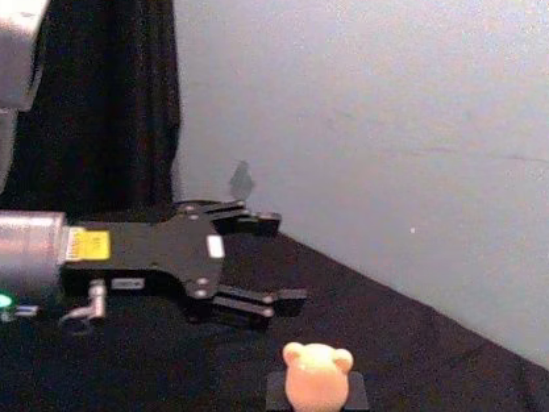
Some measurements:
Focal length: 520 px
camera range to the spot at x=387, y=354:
46.1 centimetres.
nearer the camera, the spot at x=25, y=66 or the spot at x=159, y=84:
The spot at x=25, y=66.
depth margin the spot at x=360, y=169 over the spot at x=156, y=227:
26.8 centimetres.
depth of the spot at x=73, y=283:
31.2 centimetres.
